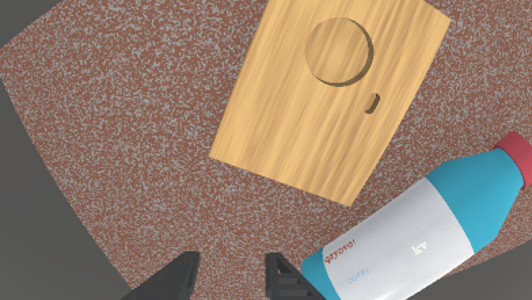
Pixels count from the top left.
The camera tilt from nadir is 24°.
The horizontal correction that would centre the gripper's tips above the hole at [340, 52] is 7.9 cm.
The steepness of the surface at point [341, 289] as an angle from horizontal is 44°.
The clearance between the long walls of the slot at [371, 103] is 0.6 cm.
